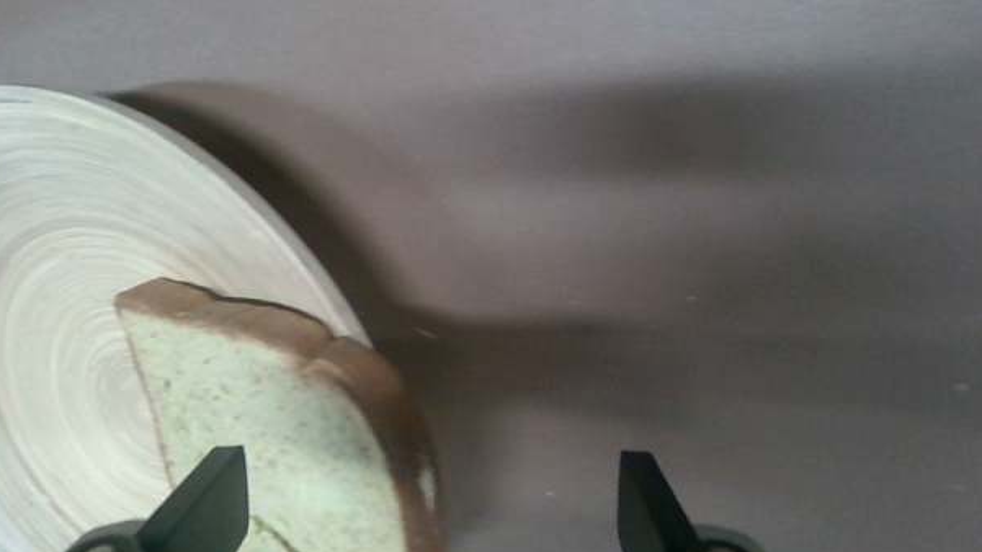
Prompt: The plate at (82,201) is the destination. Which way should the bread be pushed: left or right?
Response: left

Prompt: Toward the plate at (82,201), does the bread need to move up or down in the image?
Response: up

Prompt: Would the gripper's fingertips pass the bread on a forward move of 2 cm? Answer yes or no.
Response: no

